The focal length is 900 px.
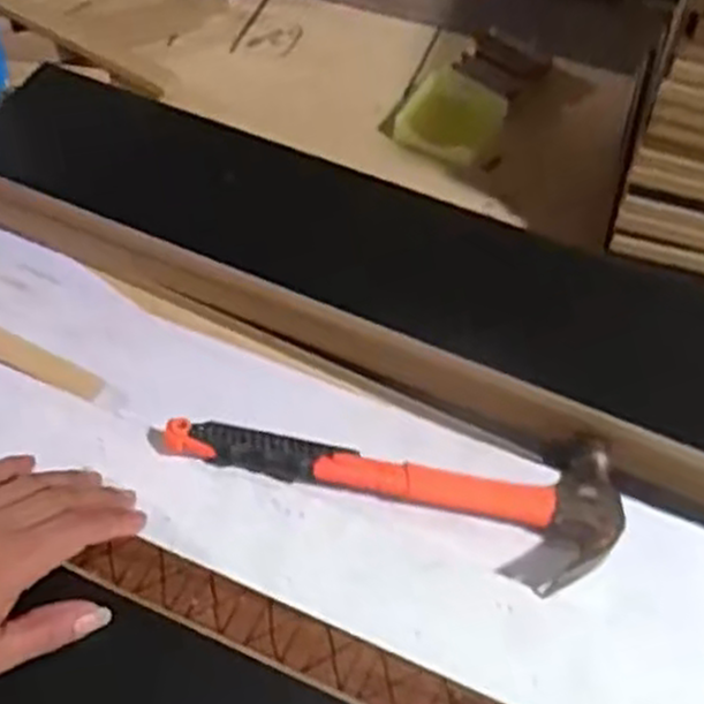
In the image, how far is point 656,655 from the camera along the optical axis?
17.80 inches

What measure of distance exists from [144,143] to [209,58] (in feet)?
0.552

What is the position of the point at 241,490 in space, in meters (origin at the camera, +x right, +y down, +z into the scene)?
(-0.063, 0.079, 0.495)

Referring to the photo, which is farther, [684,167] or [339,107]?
[339,107]

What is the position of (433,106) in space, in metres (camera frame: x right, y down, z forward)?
(0.058, -0.182, 0.724)

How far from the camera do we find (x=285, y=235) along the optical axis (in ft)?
2.071

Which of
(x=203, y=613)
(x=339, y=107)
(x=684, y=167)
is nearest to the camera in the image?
(x=203, y=613)

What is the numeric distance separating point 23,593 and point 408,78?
0.512m

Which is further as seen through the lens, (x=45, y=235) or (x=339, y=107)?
(x=339, y=107)

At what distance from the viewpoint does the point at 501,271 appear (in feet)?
2.046

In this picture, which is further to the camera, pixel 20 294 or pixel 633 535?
pixel 20 294

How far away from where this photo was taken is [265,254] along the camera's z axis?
25.03 inches

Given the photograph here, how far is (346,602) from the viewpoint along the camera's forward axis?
1.489ft

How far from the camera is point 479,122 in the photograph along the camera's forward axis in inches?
28.09

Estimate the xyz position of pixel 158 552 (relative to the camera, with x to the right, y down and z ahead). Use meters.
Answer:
(-0.101, 0.105, 0.450)

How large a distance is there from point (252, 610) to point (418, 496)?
0.117m

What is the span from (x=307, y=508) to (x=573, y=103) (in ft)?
1.458

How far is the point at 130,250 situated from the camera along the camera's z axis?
0.588m

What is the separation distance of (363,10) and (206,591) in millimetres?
567

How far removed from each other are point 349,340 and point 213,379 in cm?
8.6

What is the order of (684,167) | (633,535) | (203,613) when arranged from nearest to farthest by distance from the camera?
(203,613) < (633,535) < (684,167)

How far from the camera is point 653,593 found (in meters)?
0.476

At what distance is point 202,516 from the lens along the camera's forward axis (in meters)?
0.483
